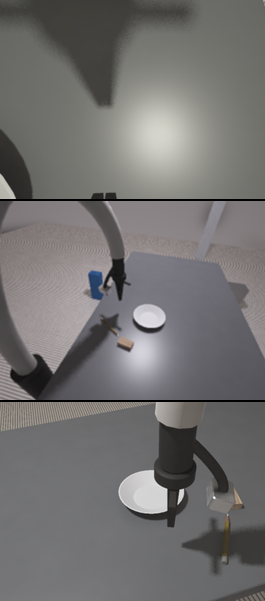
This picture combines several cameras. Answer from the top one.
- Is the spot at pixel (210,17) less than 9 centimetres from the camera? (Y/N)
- N
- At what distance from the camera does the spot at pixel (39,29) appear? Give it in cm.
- 13.1 centimetres
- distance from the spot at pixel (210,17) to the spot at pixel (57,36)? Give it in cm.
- 9.4 centimetres
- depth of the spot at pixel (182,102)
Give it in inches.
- 5.5 inches
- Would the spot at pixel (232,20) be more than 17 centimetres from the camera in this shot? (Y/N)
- N
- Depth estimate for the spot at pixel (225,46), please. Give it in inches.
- 5.2 inches
